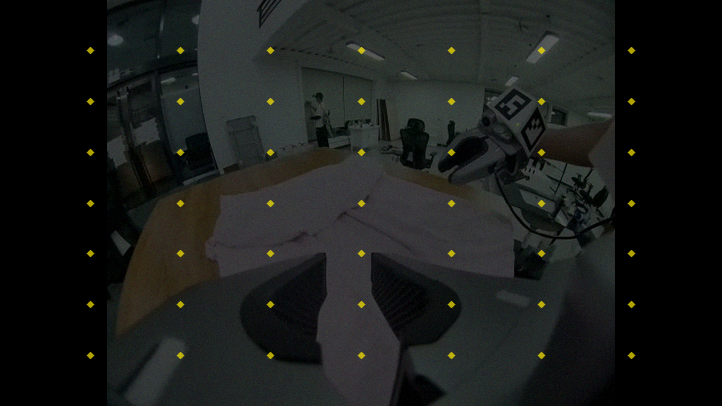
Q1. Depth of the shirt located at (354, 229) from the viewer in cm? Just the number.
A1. 31

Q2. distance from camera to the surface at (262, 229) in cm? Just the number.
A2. 27

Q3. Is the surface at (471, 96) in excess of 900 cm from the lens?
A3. No.

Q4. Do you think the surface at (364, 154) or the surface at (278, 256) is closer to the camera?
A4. surface at (278, 256)

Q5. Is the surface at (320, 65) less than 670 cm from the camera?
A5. Yes.

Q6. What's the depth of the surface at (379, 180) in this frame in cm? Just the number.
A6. 49

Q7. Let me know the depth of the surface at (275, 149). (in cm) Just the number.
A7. 314

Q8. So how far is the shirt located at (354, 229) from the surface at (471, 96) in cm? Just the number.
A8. 664

